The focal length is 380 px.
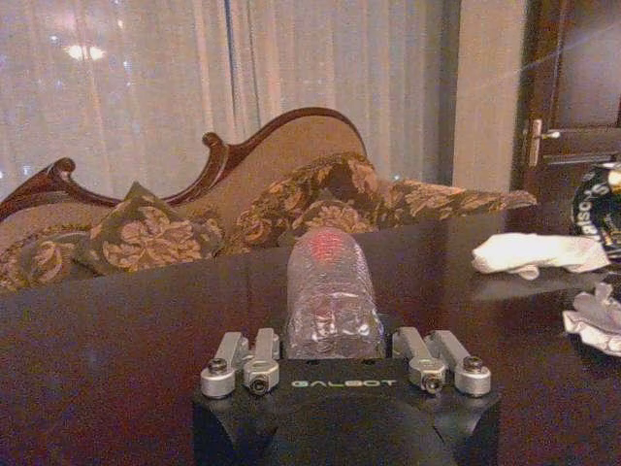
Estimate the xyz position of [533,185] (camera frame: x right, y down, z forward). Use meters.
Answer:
(1.231, -0.292, 2.117)

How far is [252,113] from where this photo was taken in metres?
2.371

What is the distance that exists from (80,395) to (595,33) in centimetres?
269.8

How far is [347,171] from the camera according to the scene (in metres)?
1.692

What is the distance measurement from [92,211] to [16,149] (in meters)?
0.778

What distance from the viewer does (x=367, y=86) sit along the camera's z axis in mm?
2696

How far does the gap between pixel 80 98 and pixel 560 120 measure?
252.1 centimetres

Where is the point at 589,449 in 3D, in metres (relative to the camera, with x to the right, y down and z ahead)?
(0.130, 0.099, 0.179)

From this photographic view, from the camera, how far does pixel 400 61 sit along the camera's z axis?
2.781m

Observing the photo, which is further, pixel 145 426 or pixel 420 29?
pixel 420 29

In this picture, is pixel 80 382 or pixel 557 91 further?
pixel 557 91

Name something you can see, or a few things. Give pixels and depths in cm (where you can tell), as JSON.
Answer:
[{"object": "wad", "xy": [529, 252], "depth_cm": 39.5}, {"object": "bottle", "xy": [332, 292]}]

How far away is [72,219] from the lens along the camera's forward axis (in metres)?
1.422

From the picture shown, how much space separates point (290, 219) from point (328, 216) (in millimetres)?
156

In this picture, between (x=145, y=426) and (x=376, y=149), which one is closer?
(x=145, y=426)

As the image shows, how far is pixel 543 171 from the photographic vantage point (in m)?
2.113

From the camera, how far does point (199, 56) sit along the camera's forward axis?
6.954 feet

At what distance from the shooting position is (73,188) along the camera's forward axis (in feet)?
4.772
